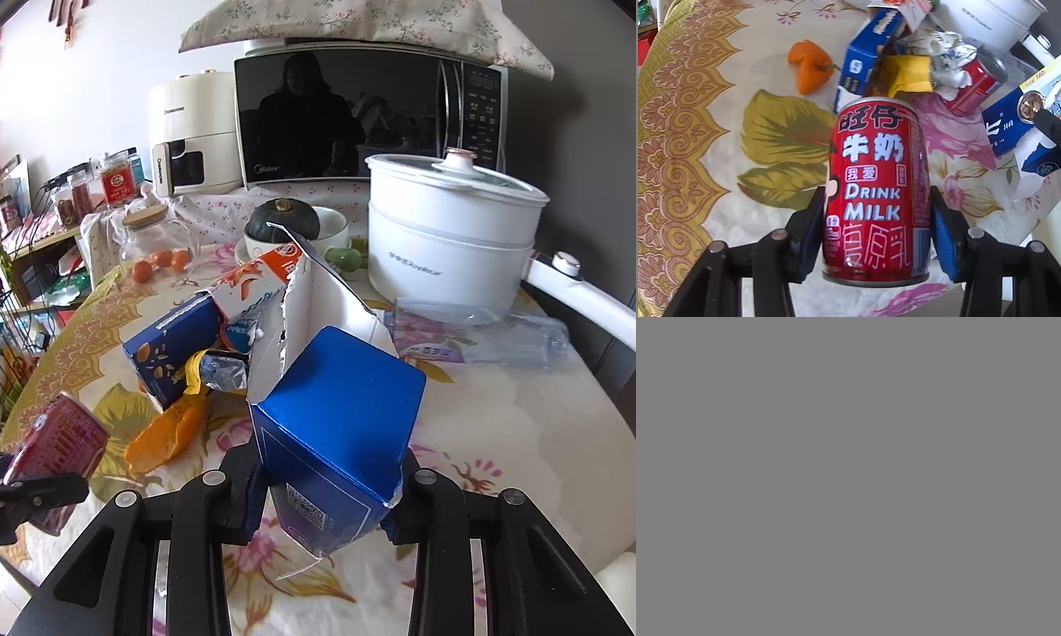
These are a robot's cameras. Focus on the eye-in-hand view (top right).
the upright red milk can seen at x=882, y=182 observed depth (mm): 87
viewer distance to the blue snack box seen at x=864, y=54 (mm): 156
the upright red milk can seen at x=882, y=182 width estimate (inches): 1.8
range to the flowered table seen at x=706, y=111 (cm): 17.8
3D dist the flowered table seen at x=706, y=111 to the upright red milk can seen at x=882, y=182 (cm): 20.5
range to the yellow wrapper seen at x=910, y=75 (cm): 19.2
